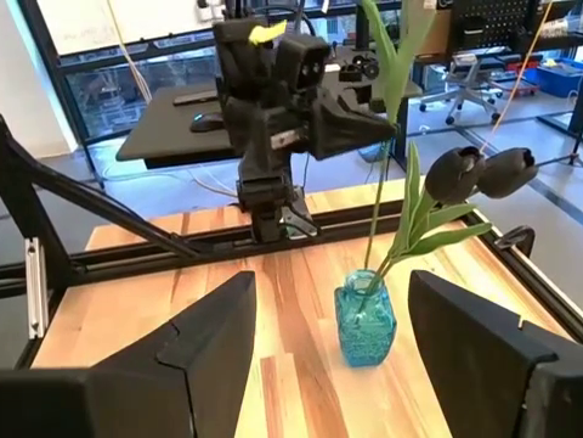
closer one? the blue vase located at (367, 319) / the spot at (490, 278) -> blue vase located at (367, 319)
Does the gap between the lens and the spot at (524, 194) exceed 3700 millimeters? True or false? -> false
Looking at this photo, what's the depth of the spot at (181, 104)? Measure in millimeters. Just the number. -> 1303
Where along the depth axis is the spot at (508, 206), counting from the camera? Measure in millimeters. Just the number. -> 2274
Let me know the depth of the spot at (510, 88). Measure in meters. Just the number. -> 3.517
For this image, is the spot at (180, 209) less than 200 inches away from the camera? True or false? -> true
